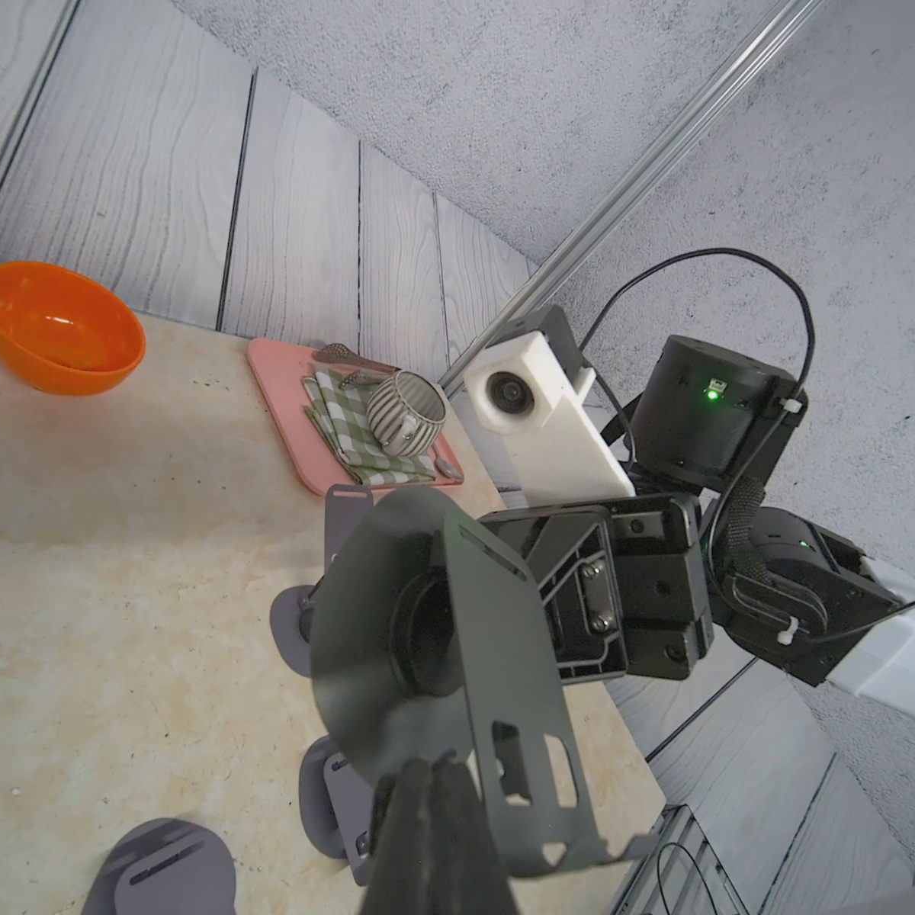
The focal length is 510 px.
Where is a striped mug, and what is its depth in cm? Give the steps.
Pixel: (405, 408)
Endpoints: (379, 384), (432, 445)
Span in the image = sqrt((432 - 379)^2 + (445 - 384)^2) = 81 px
Real span: about 10.0 cm
Distance = focal length * real span / span in the image = 510 * 10.0 / 81 = 63.0 cm
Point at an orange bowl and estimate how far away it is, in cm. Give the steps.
Pixel: (64, 332)
Endpoints: (19, 376), (91, 280)
Span in the image = sqrt((91 - 19)^2 + (376 - 280)^2) = 120 px
Real span: about 10.2 cm
Distance = focal length * real span / span in the image = 510 * 10.2 / 120 = 43.4 cm
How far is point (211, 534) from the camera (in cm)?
45.1
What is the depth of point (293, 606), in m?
0.465
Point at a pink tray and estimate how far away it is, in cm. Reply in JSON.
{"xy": [283, 364], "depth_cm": 63.8}
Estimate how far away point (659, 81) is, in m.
0.648
